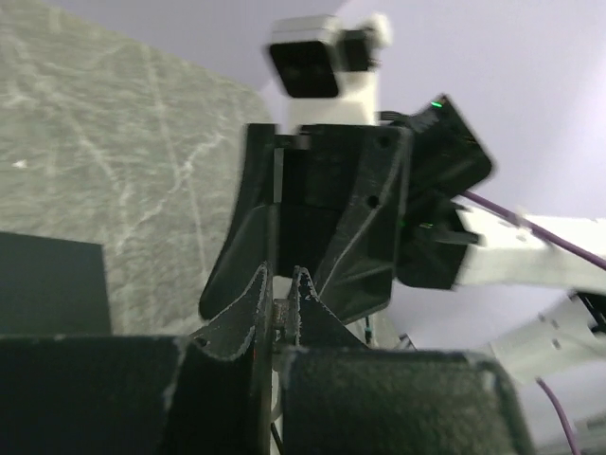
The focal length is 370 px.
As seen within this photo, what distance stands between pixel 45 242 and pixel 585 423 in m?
0.88

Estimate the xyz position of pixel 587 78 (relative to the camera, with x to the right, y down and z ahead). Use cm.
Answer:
(48.8, -25.9, 62.6)

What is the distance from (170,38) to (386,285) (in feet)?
2.23

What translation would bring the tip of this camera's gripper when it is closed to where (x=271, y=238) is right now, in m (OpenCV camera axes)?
(-0.013, -0.013, 0.078)

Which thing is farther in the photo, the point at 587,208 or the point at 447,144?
the point at 587,208

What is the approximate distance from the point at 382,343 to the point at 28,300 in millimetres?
609

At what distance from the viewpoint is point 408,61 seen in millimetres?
775

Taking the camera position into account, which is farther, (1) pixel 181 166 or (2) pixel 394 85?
(2) pixel 394 85

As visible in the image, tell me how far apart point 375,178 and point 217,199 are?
425 millimetres

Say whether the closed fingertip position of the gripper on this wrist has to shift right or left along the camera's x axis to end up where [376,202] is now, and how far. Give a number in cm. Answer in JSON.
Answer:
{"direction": "right", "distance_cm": 4.4}

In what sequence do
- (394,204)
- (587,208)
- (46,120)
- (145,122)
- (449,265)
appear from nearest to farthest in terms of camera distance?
1. (394,204)
2. (449,265)
3. (46,120)
4. (145,122)
5. (587,208)

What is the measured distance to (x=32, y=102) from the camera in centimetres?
41.5

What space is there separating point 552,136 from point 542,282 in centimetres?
45.7

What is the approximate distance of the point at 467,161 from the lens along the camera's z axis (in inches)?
10.26

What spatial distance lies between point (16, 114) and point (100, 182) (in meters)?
0.10

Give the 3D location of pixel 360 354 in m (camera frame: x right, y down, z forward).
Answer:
(0.005, 0.011, 0.032)

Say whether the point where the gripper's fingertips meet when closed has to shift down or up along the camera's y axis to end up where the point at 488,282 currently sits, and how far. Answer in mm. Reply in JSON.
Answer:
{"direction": "down", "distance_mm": 28}

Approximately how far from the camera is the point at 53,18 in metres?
0.51

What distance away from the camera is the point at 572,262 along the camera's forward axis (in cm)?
31.3

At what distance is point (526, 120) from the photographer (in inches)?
26.58

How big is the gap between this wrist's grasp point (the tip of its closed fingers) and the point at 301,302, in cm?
4.9

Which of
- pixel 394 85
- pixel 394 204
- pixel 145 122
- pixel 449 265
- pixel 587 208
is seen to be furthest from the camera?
pixel 394 85

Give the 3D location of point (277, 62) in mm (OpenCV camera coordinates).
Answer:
(-14, -99, 217)

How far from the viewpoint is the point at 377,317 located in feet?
2.56

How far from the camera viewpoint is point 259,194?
21.4 cm

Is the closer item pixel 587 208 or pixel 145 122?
pixel 145 122

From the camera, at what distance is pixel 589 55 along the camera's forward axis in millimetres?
623
